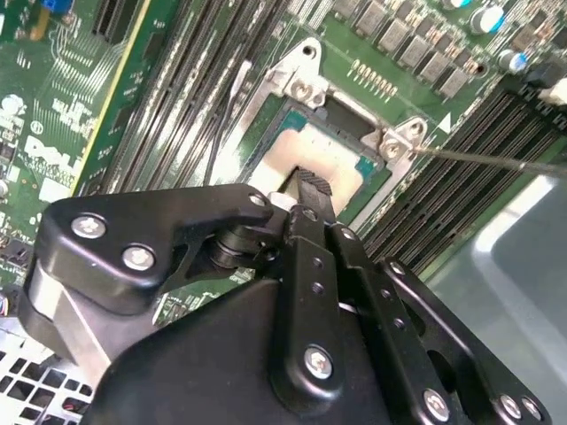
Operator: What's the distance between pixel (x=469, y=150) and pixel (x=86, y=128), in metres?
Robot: 0.17 metres
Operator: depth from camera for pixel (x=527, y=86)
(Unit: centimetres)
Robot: 13 centimetres
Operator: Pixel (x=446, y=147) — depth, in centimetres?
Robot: 16 centimetres
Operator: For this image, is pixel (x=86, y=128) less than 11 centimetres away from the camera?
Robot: nope
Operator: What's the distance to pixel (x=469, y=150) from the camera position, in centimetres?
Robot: 16 centimetres
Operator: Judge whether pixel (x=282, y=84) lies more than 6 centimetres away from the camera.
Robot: yep
